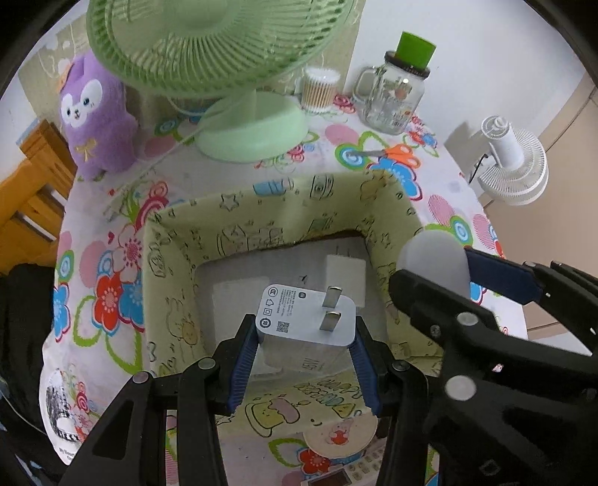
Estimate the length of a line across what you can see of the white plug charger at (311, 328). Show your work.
Physical span ≈ 4.4 cm
Edge pixels: (256, 326), (355, 330)
Apparent span = √((355 − 256)² + (330 − 326)²) = 99 px
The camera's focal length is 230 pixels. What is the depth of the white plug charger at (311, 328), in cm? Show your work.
Distance = focal length × physical span ÷ apparent span = 230 × 4.4 ÷ 99 = 10.2 cm
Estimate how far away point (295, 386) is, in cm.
16.8
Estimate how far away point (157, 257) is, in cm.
13.2
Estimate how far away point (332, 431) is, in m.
0.17
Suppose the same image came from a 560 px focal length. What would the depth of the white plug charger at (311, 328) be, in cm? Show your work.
Distance = focal length × physical span ÷ apparent span = 560 × 4.4 ÷ 99 = 24.9 cm
